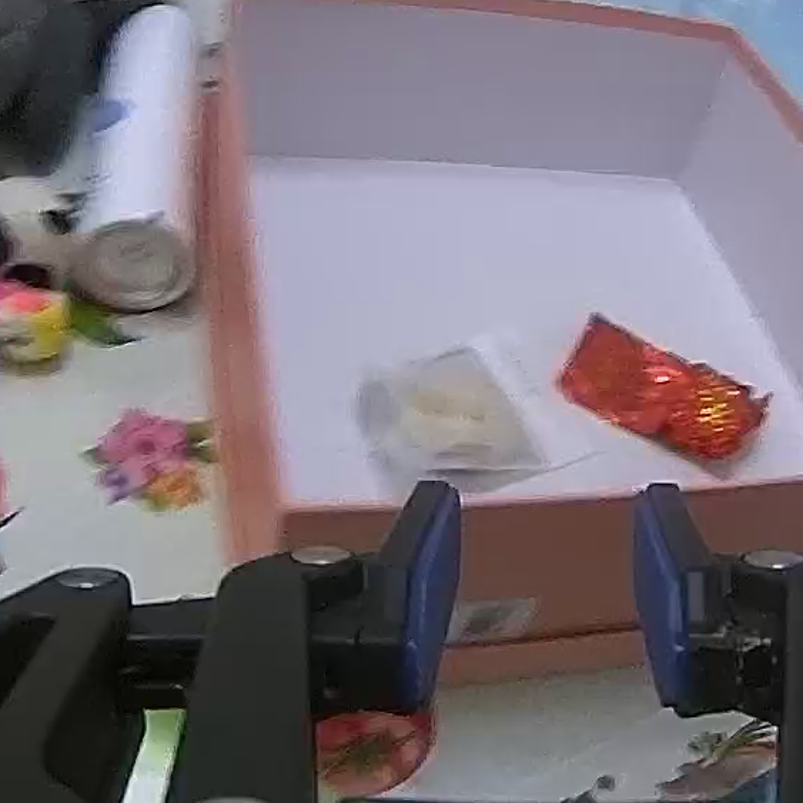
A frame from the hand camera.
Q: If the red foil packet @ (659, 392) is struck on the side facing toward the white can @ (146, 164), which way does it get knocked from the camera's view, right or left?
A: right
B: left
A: A
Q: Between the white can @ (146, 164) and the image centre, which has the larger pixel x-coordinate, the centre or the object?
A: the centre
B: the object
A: A
